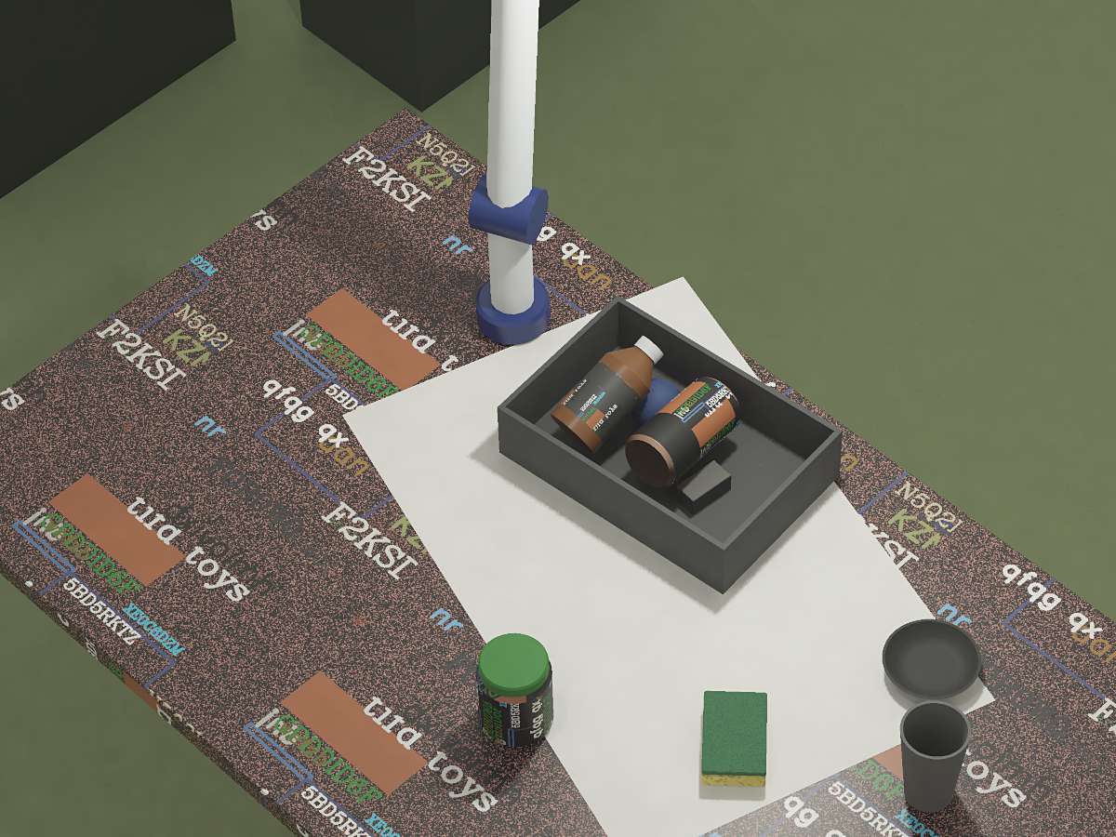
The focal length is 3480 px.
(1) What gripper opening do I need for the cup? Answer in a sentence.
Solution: I'd say 0.2 ft.
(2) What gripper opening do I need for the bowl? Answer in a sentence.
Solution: I'd say 0.3 ft.
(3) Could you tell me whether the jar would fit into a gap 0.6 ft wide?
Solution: yes
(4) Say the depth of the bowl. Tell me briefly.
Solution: Roughly 11.5 ft.
